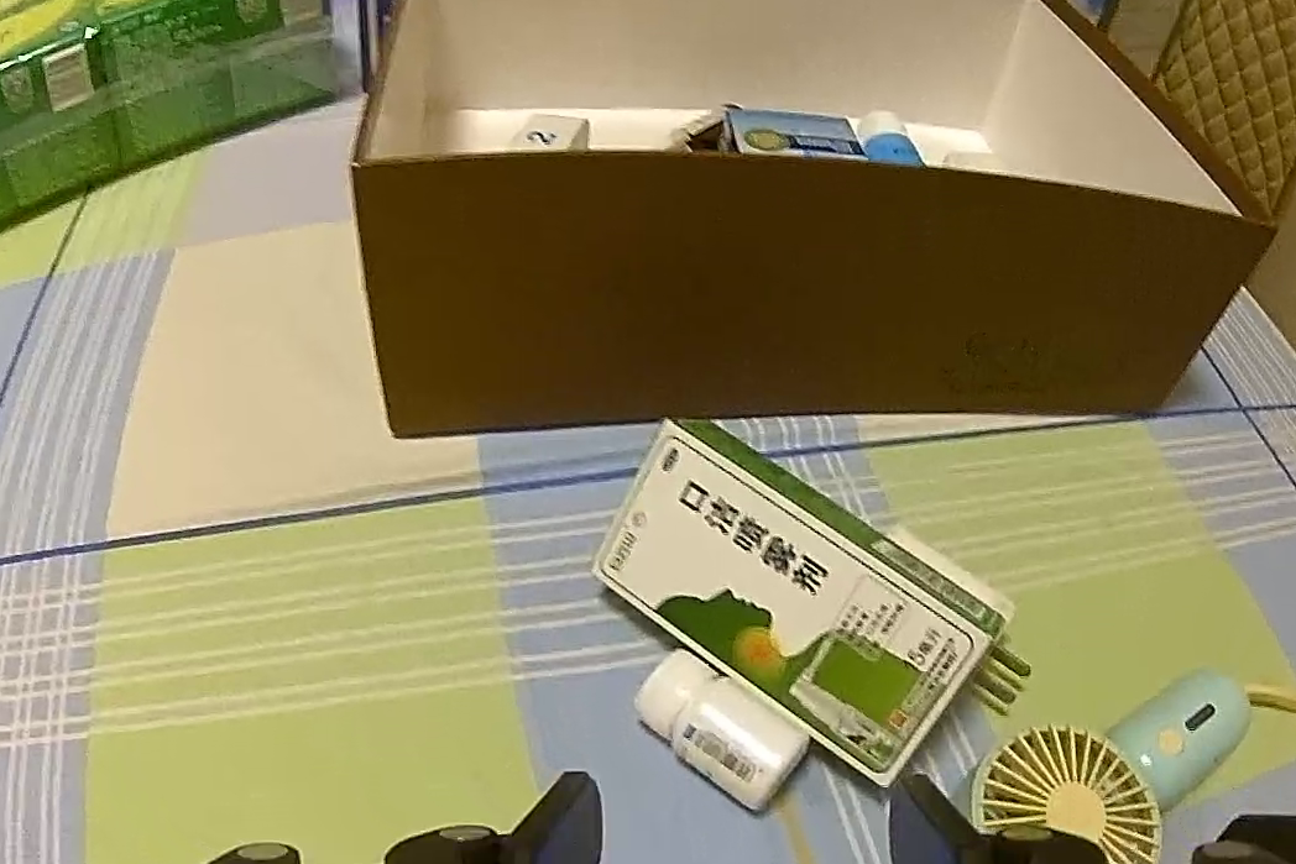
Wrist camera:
<question>Which of the white pill bottle at (724, 728) or the box at (628, 276) would throw a shadow covering more area if both stood equally far from a single light?</question>
<answer>The box</answer>
<question>To describe the box at (628, 276) compared to the white pill bottle at (724, 728) in real life, which word is accurate, bigger or smaller?</question>
<answer>Bigger</answer>
